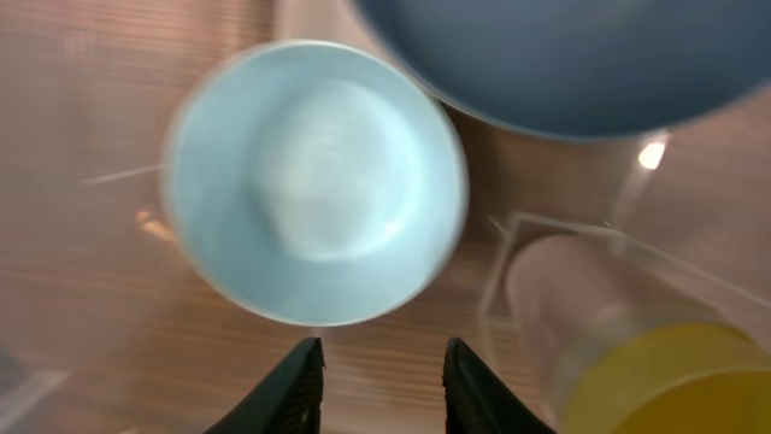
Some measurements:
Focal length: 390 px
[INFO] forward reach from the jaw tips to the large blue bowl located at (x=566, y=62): 4.6 inches.
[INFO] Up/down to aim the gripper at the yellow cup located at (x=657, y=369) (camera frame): Down.
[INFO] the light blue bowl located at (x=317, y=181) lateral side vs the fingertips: Left.
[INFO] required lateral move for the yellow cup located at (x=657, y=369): Right.
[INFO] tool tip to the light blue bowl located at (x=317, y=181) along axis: 4.9 inches.
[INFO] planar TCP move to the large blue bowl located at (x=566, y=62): Right: 3.2 inches and up: 2.3 inches.
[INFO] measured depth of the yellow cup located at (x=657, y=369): 4.5 inches.
